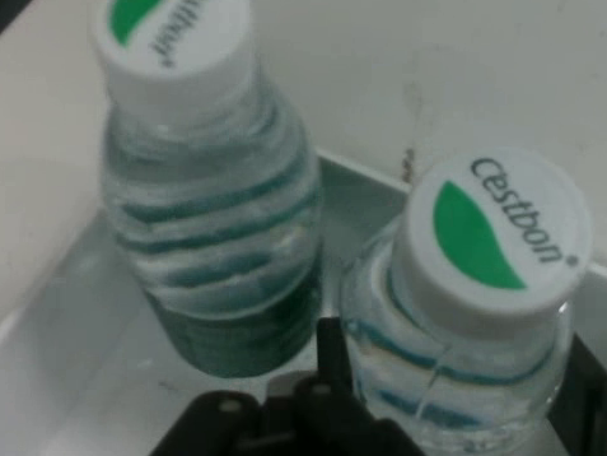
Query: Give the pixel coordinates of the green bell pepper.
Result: no green bell pepper in view
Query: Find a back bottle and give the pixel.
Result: (210, 232)
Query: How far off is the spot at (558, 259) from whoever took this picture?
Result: 12.0 centimeters
